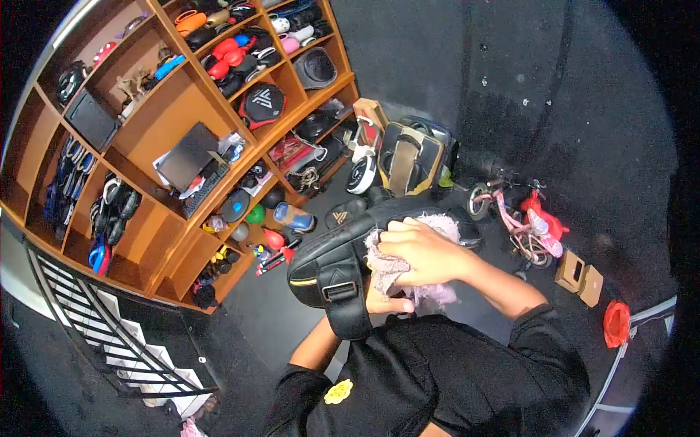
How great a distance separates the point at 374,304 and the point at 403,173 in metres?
1.355

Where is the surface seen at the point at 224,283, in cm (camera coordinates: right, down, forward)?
(-107.2, 53.8, 181.3)

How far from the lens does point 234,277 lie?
1827 millimetres

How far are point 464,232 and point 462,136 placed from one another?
71.1 cm

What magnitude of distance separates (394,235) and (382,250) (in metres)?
0.033

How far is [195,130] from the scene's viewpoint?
1233 mm

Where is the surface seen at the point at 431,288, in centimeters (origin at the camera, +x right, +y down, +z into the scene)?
(15.4, 10.8, 35.3)

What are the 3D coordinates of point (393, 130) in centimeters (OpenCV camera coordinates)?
(37.1, -67.3, 146.8)

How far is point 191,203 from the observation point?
1.271 m

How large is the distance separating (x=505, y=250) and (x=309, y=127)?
183.9cm

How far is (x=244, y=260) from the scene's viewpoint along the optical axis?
6.113 feet

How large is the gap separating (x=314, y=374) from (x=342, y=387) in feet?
0.579

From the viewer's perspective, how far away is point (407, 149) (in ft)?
4.720

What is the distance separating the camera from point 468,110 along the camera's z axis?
1188mm

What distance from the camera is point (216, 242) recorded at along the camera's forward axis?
1.674 m

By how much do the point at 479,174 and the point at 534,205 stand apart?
0.494 meters

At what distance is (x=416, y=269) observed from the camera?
1.050 ft

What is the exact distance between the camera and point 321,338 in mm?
410

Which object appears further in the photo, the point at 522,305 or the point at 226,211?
the point at 226,211
